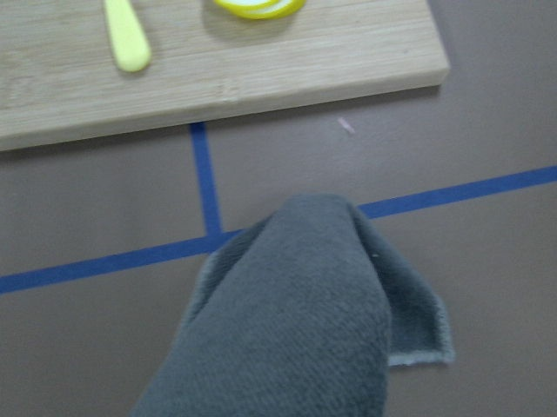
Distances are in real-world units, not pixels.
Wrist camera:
Please compute the straight-line distance between the spot at pixel (x=179, y=18) and the spot at pixel (x=509, y=147).
Answer:
0.234 meters
Please compute the straight-line distance between the spot at pixel (x=393, y=76) and the spot at pixel (x=525, y=373).
Answer:
0.189 meters
Please compute the straight-line distance between the spot at pixel (x=506, y=274) and the spot at pixel (x=183, y=255).
Answer:
0.187 meters
What's the distance from my viewpoint to the spot at pixel (x=506, y=274)?
Answer:
0.231 meters
The spot at pixel (x=179, y=18) — depth?
Answer:
0.274 meters
Where along the depth axis is the spot at pixel (x=509, y=147), counting from the camera?
Answer:
0.257 meters
Depth reading at the spot at pixel (x=175, y=188)?
Answer:
0.251 meters
At what distance from the camera does the spot at pixel (x=525, y=373) appear?
Answer:
0.214 meters
